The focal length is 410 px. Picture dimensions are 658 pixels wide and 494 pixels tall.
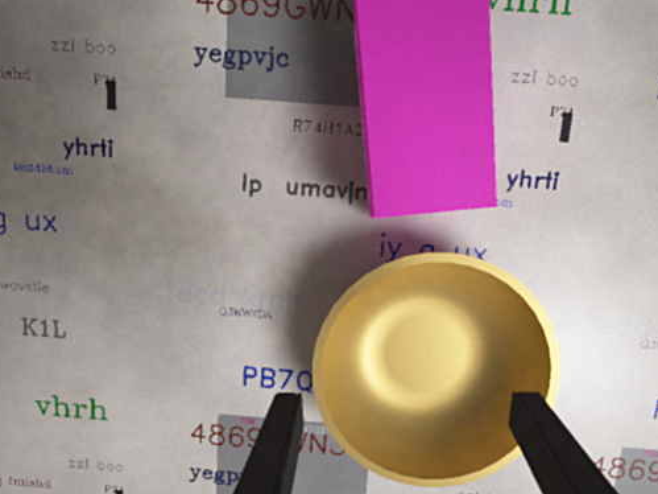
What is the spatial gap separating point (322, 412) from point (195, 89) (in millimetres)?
123

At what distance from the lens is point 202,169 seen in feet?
0.51

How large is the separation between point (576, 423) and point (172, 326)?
0.544ft

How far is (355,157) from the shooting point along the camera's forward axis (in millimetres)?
152

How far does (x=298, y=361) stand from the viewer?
0.529 ft

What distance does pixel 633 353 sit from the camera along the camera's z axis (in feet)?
0.49

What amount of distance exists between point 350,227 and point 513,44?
85mm

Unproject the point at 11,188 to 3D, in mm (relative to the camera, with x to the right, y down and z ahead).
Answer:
(-120, -22, 163)

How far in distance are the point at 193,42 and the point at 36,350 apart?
0.441 ft

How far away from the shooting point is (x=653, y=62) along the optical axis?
0.14 meters

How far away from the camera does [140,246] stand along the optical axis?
0.530 feet

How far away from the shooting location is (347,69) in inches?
5.88

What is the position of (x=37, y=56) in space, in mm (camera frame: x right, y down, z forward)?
(-104, -68, 158)

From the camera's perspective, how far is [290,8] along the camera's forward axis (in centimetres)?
14.9
